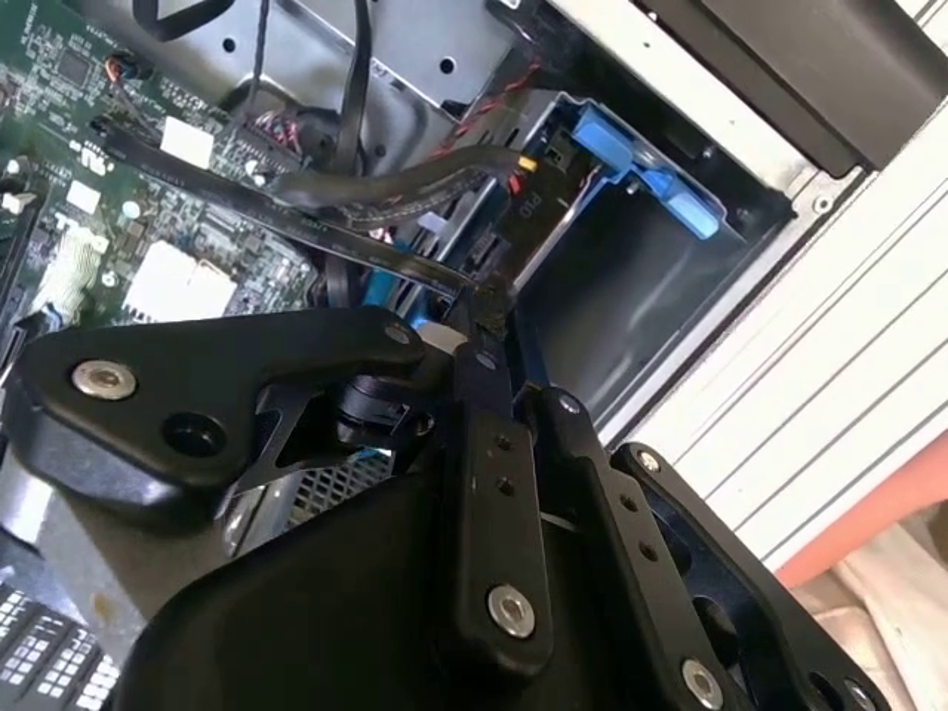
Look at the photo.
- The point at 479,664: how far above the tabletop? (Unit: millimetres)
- 270 millimeters
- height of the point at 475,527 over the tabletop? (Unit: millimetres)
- 253 millimeters
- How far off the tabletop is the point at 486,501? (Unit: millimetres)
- 247 millimeters
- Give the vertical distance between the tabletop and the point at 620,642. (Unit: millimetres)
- 262 millimeters
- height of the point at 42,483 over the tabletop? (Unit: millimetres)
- 255 millimeters
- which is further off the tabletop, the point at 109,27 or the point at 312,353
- the point at 312,353
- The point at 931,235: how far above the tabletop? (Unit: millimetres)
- 0 millimeters
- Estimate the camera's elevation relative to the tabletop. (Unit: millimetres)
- 309 millimeters
